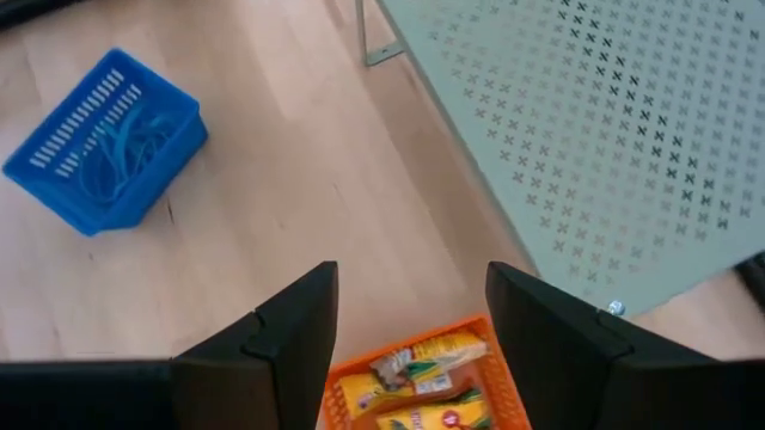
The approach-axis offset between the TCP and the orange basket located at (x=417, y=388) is 0.16 metres.
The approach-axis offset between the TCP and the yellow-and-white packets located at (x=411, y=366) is 0.16 metres.
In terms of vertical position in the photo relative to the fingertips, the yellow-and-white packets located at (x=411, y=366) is further down.
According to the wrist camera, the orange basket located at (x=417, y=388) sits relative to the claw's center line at 0.20 metres down.
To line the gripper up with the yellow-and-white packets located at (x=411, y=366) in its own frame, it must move 0.17 metres down.
